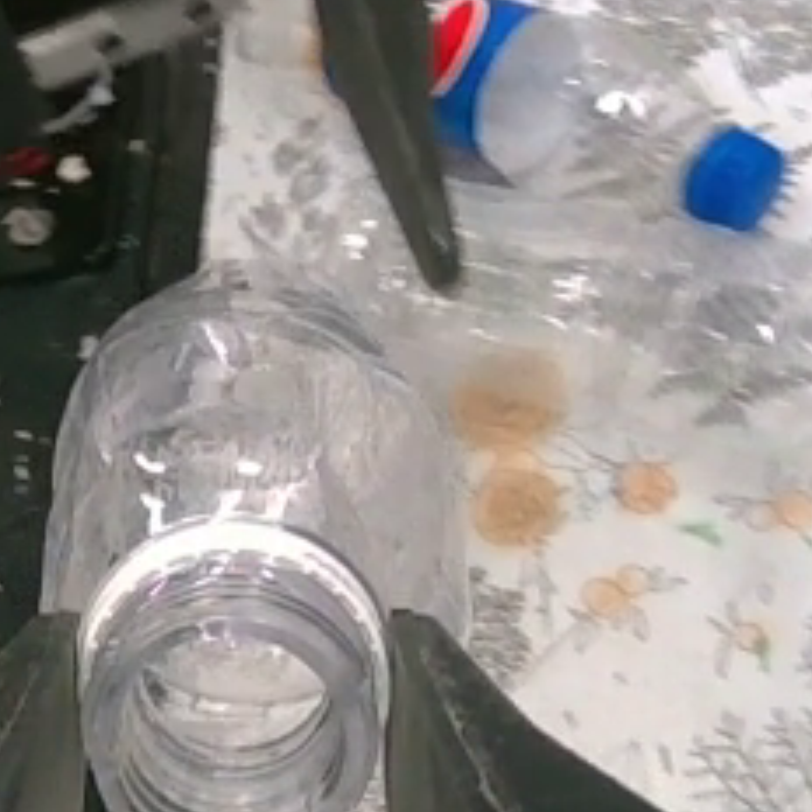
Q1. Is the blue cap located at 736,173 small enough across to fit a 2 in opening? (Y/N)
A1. Y.

